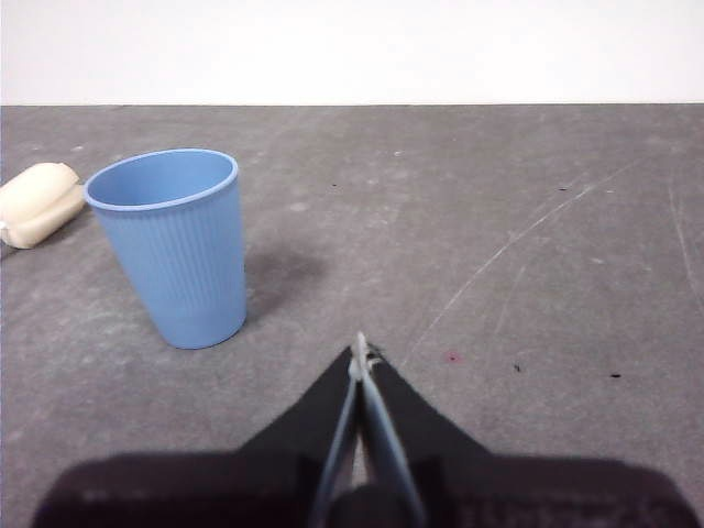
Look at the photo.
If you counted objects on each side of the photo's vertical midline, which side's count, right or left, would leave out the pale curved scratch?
left

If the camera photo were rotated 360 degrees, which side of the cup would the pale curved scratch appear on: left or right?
right

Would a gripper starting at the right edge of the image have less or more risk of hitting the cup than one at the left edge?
less

